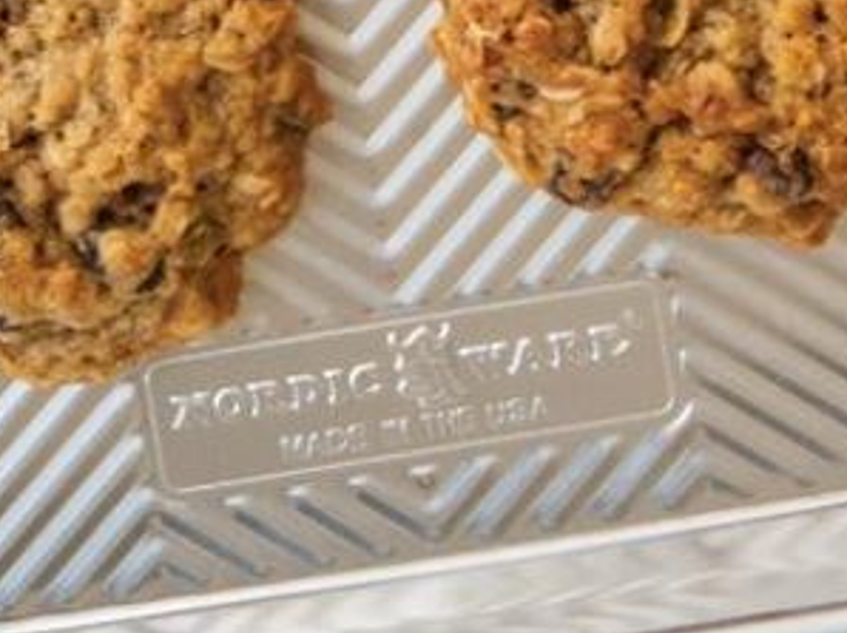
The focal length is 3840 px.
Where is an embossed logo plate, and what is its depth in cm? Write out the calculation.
Position in the image: (413, 384)
Edges: (152, 430), (669, 344)
Apparent span = sqrt((669 - 152)**2 + (430 - 344)**2) = 524 px
Physical span ~ 7.6 cm
Distance from the camera = focal length * physical span / apparent span = 3840 * 7.6 / 524 = 55.7 cm
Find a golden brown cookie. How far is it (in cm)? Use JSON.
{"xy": [44, 114], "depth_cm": 52.7}
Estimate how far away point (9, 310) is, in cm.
53.1
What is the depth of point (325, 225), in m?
0.550
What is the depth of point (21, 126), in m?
0.528
